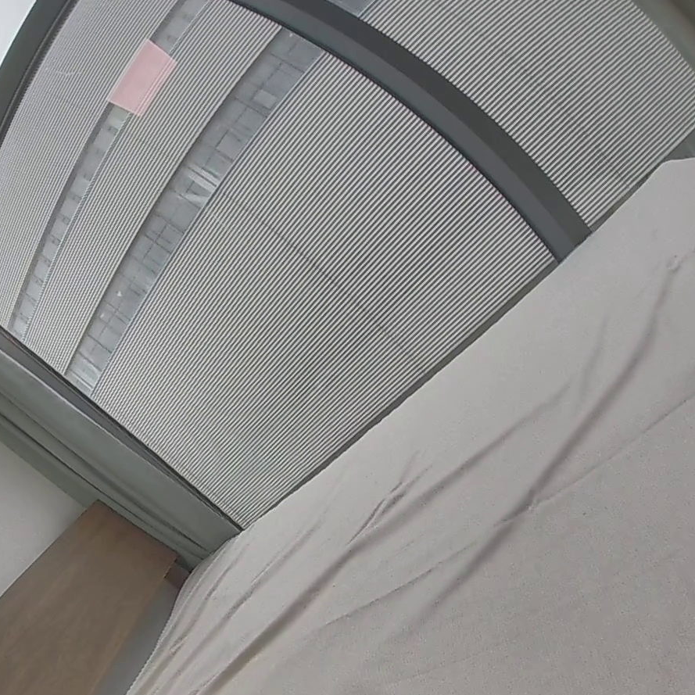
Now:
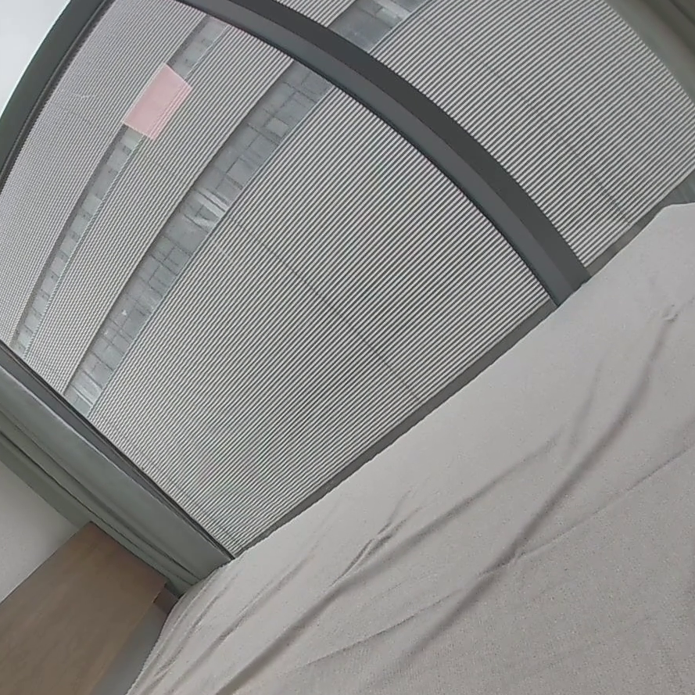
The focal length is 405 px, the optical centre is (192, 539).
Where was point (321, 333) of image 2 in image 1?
[322, 297]
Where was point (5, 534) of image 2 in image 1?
[14, 517]
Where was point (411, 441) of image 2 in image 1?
[419, 401]
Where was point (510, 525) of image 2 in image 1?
[525, 474]
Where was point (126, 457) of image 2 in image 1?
[130, 433]
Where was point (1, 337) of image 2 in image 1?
out of view
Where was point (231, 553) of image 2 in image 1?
[240, 524]
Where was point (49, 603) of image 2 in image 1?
[61, 582]
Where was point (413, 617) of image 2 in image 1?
[432, 571]
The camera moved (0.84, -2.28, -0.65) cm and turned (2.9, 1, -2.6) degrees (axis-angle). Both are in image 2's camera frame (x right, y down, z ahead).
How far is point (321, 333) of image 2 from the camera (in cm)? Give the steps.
In image 1: (322, 297)
Lens distortion: too large to triangulate
Depth ≈ 106.5 cm
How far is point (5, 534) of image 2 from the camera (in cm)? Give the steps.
In image 1: (14, 517)
Lens distortion: too large to triangulate
Depth ≈ 141.5 cm
